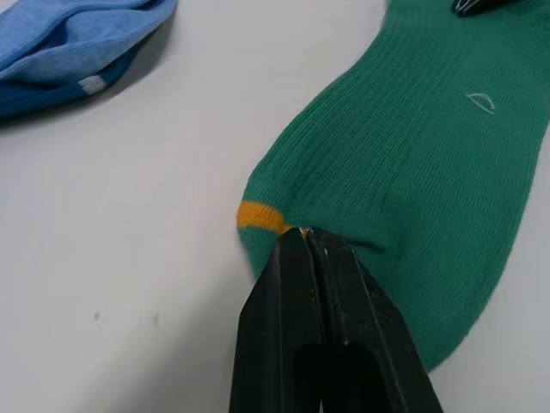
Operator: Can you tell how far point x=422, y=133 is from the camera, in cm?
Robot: 12.1cm
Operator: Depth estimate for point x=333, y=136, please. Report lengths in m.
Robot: 0.118m
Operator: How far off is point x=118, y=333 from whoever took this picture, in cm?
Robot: 9.9cm
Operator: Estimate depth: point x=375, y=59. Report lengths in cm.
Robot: 14.3cm
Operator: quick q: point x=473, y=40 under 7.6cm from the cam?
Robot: no
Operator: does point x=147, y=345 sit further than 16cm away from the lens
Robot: no
